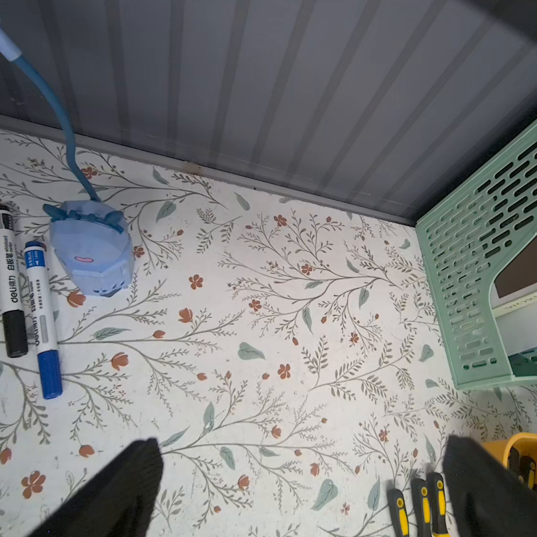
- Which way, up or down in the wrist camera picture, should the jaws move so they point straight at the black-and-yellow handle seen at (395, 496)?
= down
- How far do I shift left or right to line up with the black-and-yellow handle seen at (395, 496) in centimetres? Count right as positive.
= +10.7
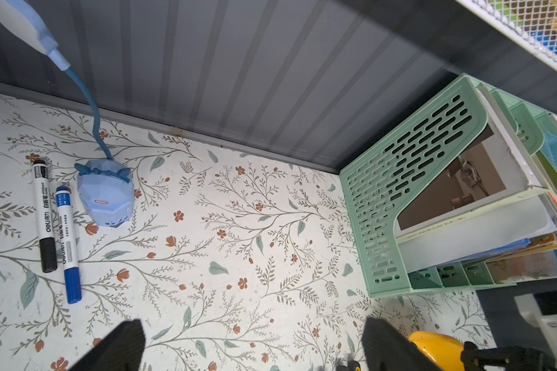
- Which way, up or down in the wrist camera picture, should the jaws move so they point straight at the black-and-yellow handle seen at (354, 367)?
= down
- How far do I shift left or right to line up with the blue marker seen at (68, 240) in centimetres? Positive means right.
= -22.4
